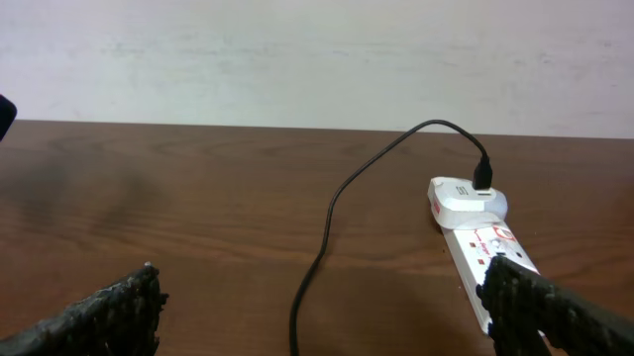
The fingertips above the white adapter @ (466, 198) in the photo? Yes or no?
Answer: No.
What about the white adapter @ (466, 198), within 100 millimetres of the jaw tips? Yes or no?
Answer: No.
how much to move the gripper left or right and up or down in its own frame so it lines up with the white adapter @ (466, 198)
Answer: Right 151 millimetres, down 82 millimetres.
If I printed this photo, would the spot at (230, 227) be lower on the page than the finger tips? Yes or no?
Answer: No.
